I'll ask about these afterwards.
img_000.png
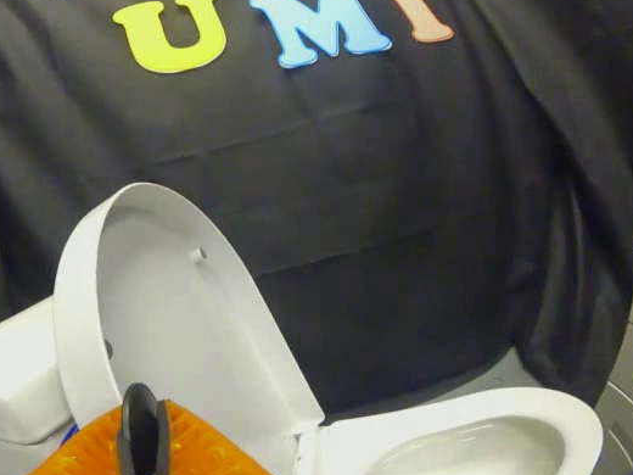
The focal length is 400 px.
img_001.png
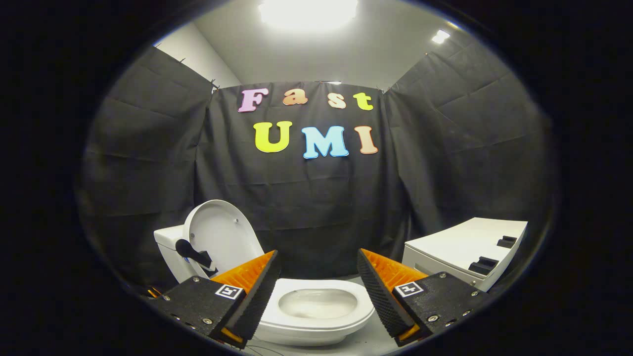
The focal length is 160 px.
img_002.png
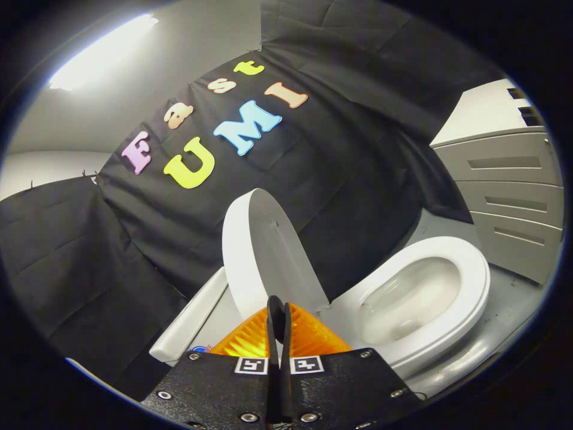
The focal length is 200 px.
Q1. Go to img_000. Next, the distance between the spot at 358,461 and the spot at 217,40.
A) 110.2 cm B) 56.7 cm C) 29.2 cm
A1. A

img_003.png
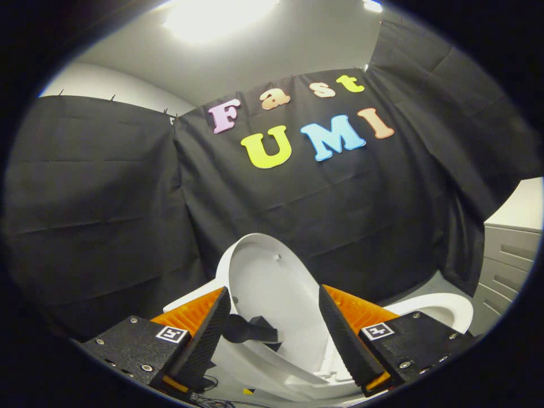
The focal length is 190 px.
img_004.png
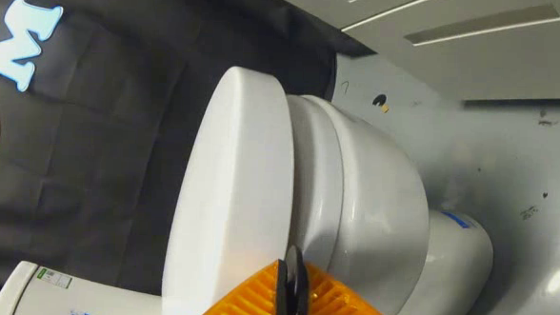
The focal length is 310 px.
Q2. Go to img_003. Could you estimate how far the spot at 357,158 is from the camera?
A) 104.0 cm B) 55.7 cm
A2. A

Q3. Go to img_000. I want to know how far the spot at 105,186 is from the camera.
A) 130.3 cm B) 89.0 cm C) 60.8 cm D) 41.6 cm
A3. B

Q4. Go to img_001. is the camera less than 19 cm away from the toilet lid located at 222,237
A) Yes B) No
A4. B

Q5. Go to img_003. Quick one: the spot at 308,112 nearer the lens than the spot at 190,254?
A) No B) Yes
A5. A

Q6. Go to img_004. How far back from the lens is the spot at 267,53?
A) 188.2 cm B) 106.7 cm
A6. B

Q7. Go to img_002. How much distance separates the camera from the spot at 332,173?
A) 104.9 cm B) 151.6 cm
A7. A

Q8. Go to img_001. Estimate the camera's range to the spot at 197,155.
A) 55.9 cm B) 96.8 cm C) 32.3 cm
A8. B

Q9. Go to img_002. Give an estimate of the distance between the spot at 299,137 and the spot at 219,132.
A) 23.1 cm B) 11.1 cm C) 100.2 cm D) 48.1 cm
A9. D

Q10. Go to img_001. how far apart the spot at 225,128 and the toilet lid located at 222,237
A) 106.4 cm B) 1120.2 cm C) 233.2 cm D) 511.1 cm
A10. A

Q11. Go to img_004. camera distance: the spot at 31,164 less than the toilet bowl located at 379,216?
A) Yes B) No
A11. B

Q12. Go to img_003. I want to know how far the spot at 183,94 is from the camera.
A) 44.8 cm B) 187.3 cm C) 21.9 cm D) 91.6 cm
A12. B

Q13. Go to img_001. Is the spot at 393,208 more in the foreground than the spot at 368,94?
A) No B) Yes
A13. B

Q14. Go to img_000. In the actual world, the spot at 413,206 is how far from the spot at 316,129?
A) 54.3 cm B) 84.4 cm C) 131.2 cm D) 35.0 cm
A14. D

